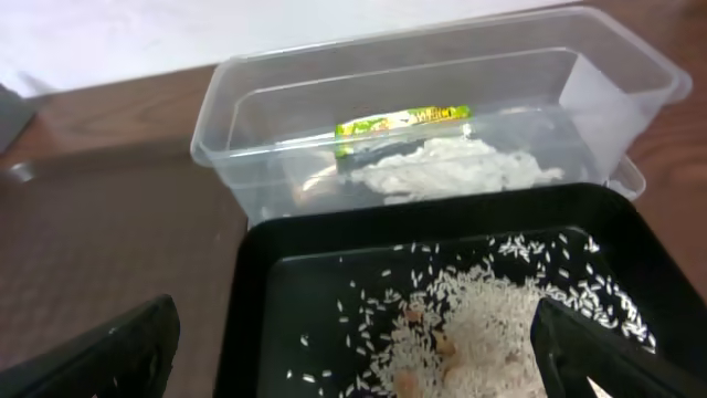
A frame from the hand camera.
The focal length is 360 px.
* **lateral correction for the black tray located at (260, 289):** Left
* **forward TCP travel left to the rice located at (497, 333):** 10.0 cm
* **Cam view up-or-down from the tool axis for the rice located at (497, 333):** Down
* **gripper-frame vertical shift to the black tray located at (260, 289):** Down 10.2 cm
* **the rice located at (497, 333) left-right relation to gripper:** Right
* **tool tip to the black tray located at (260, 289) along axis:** 14.2 cm
